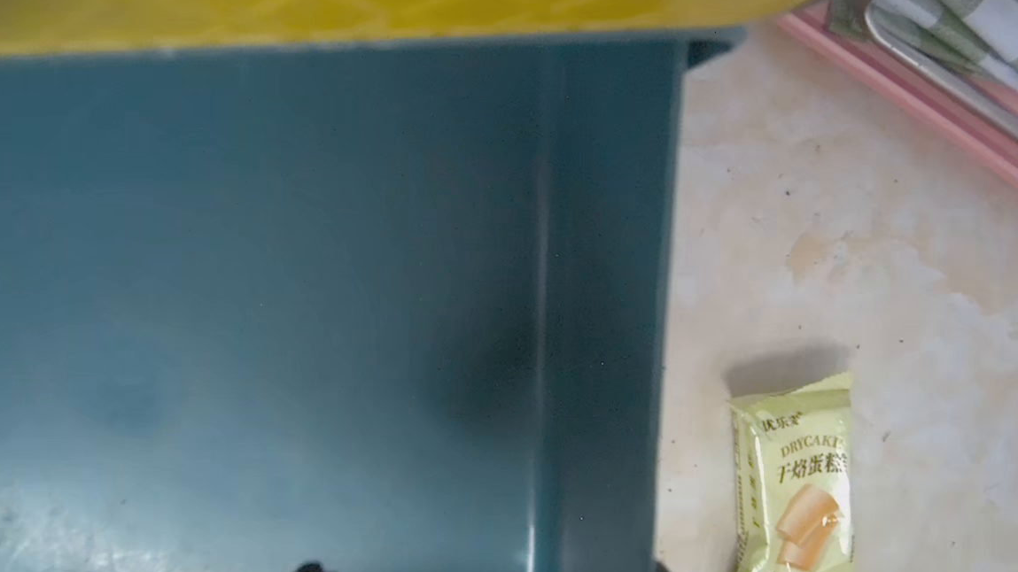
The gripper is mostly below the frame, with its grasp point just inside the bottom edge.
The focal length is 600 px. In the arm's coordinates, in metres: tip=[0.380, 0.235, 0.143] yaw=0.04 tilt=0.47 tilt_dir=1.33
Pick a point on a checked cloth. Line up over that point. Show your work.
Checked cloth: at (995, 25)
Spot straight below the gripper: (448, 366)
Error right in the picture ≈ 0.199 m
Error up in the picture ≈ 0.119 m
Picture right, in the arm's axes = (cos(yaw), sin(yaw)) = (cos(0.04), sin(0.04)) = (0.999, 0.040)
Picture up, in the arm's axes = (-sin(yaw), cos(yaw)) = (-0.040, 0.999)
Move = error right * picture right + error up * picture up = 0.199 * (0.999, 0.040) + 0.119 * (-0.040, 0.999) = (0.194, 0.127) m
Target = tip + move = (0.380, 0.235) + (0.194, 0.127) = (0.574, 0.362) m
Distance to move = sqrt(0.194^2 + 0.127^2) = 0.232 m
Lined up to begin with (within 0.02 m)? 0.232 >= 0.02, so no
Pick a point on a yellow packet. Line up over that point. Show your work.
Yellow packet: at (792, 483)
Spot straight below the gripper: (448, 366)
Error right in the picture ≈ 0.130 m
Error up in the picture ≈ -0.042 m
Picture right, in the arm's axes = (cos(yaw), sin(yaw)) = (cos(0.04), sin(0.04)) = (0.999, 0.040)
Picture up, in the arm's axes = (-sin(yaw), cos(yaw)) = (-0.040, 0.999)
Move = error right * picture right + error up * picture up = 0.130 * (0.999, 0.040) + (-0.042) * (-0.040, 0.999) = (0.132, -0.037) m
Target = tip + move = (0.380, 0.235) + (0.132, -0.037) = (0.512, 0.198) m
Distance to move = sqrt(0.132^2 + (-0.037)^2) = 0.137 m
Lined up to begin with (within 0.02 m)? 0.137 >= 0.02, so no
